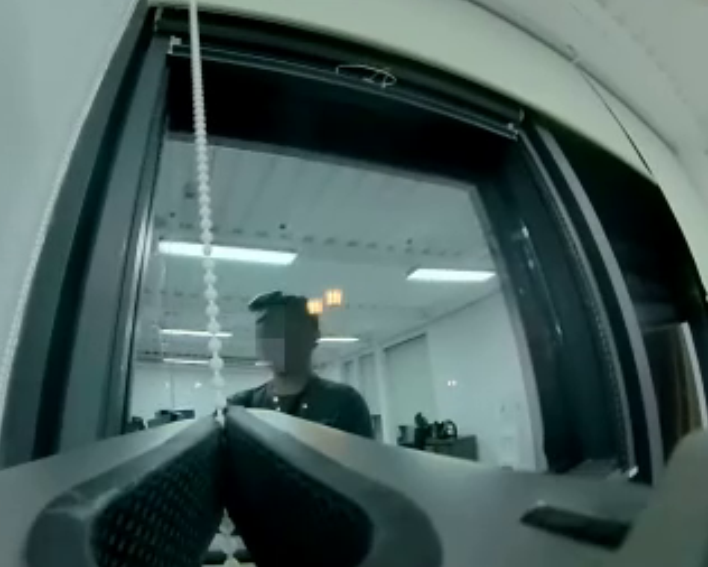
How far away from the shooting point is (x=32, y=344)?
17.3cm

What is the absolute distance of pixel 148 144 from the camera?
328 mm

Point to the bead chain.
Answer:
(202, 198)

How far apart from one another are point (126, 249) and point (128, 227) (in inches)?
0.93

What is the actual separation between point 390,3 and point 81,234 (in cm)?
83.6

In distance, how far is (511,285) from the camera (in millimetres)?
779

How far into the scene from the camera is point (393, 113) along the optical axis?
629mm

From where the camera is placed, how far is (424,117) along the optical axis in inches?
25.93

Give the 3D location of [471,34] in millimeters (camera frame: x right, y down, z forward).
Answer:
(361, -632, 815)

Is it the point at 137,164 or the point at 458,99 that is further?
the point at 458,99

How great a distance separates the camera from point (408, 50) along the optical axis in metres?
0.587

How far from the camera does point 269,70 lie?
1.580 feet

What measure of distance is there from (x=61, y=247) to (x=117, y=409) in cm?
15.2

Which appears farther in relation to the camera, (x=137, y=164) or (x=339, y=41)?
(x=339, y=41)

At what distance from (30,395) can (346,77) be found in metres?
0.634

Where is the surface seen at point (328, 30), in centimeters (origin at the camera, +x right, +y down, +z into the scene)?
(-1.3, -44.0, 51.7)

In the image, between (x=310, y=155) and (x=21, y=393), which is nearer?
(x=21, y=393)

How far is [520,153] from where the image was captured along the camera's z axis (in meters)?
0.768
